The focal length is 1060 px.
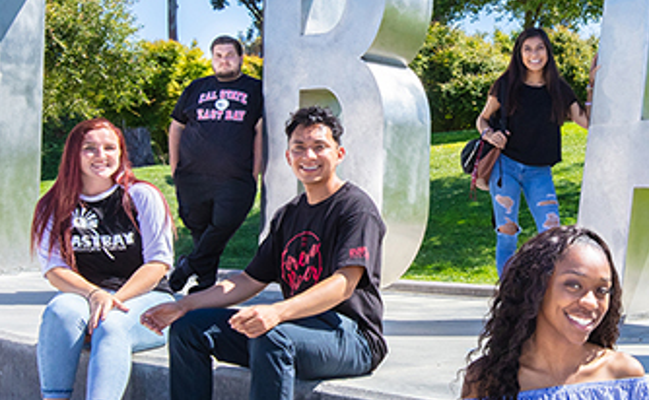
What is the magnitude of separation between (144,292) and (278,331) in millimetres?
1296

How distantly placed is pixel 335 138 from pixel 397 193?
2304 mm

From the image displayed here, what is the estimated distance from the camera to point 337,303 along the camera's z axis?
3.83 meters

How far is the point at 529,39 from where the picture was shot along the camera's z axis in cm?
636

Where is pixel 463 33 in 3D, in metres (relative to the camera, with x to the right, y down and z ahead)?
(3.72, -4.40, 28.36)

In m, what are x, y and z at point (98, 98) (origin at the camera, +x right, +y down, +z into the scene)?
(-5.43, -2.43, 26.84)

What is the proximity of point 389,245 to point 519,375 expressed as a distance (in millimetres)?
4099

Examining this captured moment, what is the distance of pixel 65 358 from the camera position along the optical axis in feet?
14.5

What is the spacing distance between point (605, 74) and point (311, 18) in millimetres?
1922

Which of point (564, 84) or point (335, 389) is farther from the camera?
point (564, 84)

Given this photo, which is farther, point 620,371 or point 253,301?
point 253,301

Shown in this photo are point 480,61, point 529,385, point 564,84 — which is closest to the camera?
point 529,385

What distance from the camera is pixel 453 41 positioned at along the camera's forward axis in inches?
1074

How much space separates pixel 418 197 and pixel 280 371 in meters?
3.06

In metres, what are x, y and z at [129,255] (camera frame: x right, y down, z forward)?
(-0.87, 0.26, 4.88)

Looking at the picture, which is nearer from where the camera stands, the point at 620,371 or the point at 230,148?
the point at 620,371

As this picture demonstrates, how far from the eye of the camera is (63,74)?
2635 centimetres

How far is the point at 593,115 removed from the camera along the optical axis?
6466mm

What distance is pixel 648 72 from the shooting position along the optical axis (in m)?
6.41

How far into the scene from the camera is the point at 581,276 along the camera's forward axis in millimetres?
2422

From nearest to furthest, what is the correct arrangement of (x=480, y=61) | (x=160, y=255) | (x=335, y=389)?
(x=335, y=389)
(x=160, y=255)
(x=480, y=61)

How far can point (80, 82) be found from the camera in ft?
86.9

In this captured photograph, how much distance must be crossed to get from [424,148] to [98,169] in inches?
88.6
